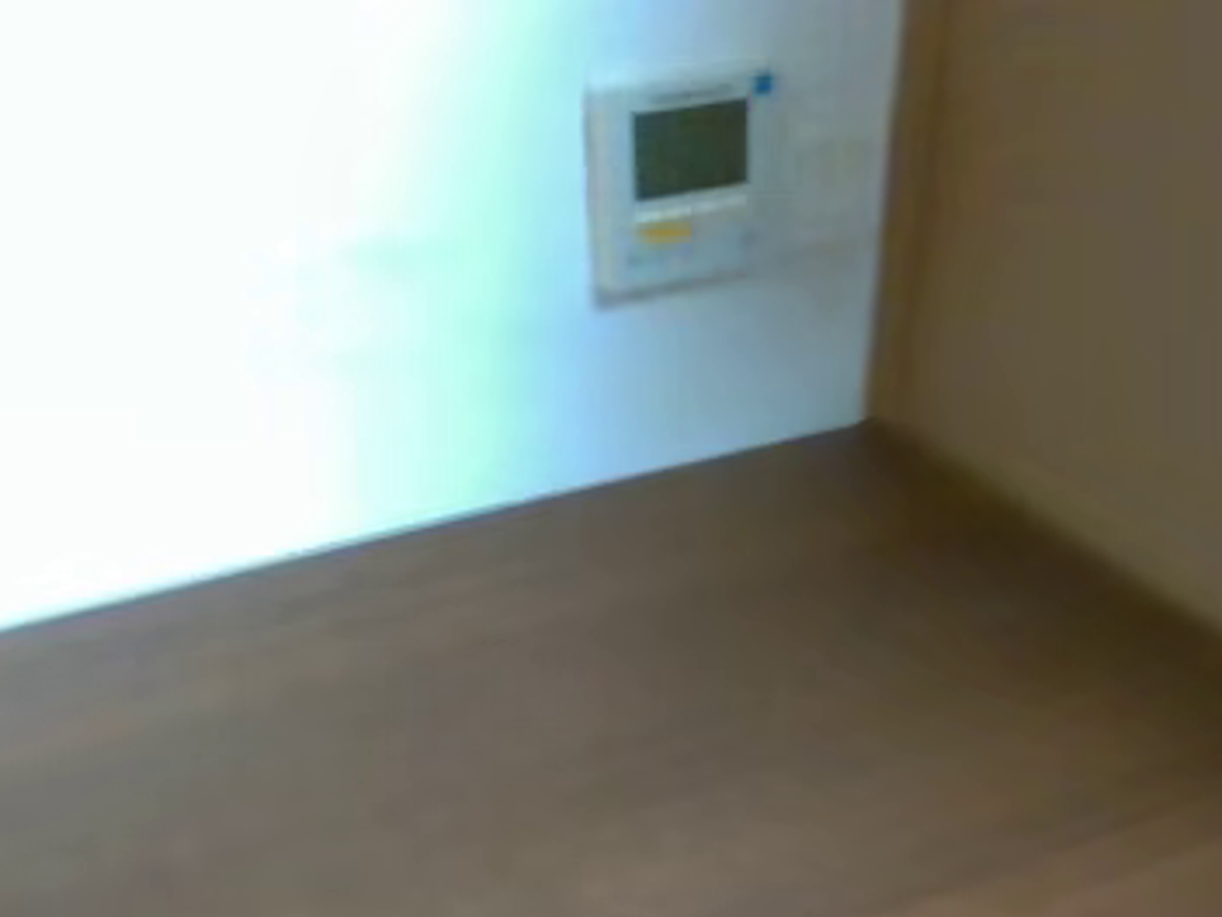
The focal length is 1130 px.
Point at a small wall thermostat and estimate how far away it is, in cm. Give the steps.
Pixel: (682, 175)
Opposite edges: (679, 78), (691, 279)
Apparent size = √((691 − 679)² + (279 − 78)²) = 201 px
Real size ≈ 12.4 cm
Depth = focal length × real size ÷ apparent size = 1130 × 12.4 ÷ 201 = 69.7 cm
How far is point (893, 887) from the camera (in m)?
0.487
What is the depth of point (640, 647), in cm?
64.9
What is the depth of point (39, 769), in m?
0.588
